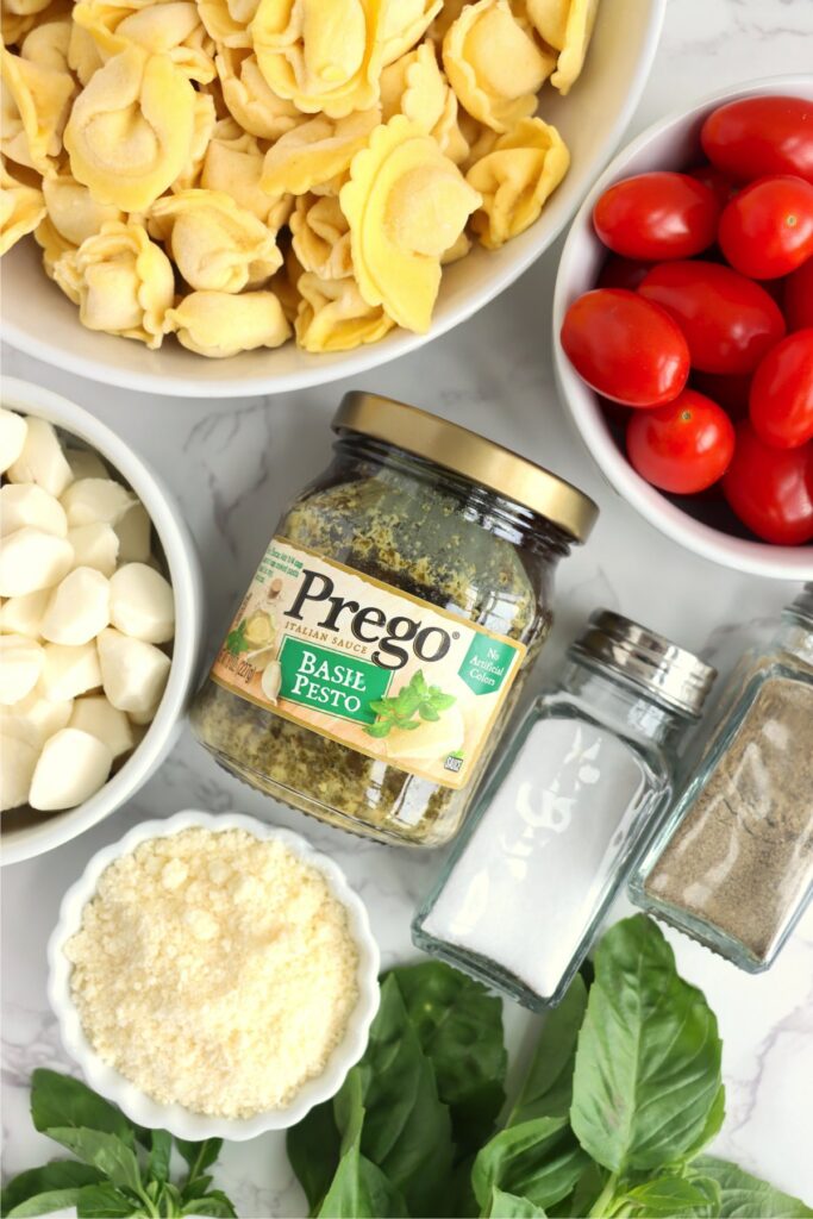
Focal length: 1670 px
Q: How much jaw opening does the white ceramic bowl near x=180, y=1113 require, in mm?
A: 81 millimeters
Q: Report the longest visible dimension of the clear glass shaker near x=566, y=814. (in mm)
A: 97 millimeters
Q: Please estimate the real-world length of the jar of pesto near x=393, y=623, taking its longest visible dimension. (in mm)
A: 95 millimeters
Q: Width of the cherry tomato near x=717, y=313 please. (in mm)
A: 23 millimeters
